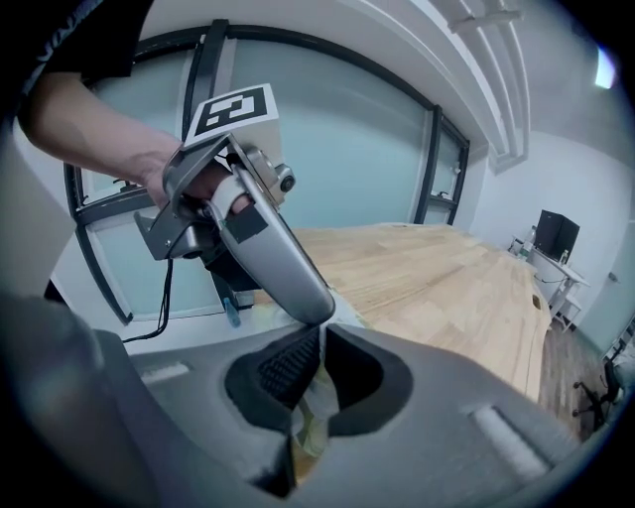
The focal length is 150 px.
Depth of the spot at pixel (370, 192) from the viewer? -> Roughly 43 inches
How far back from the lens is the spot at pixel (370, 119)? -> Roughly 32 inches
From this vantage point, how far off is the spot at pixel (371, 205)? -> Roughly 45 inches
the spot at pixel (265, 115) vs the spot at pixel (305, 144), which is further away -> The spot at pixel (305, 144)
How far is the spot at pixel (452, 193) from where the picture was taken? -> Roughly 65 inches
How far from the camera would you say the spot at pixel (337, 203) is? -> Roughly 40 inches
